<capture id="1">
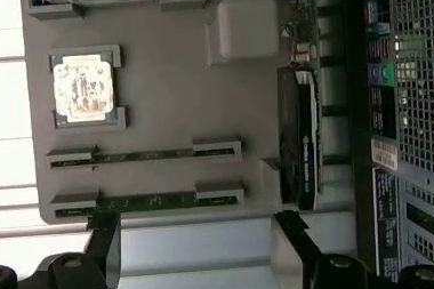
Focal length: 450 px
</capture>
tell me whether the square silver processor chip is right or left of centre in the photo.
left
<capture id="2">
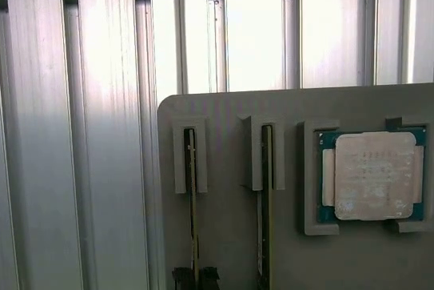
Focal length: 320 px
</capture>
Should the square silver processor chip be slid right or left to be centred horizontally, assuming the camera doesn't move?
left
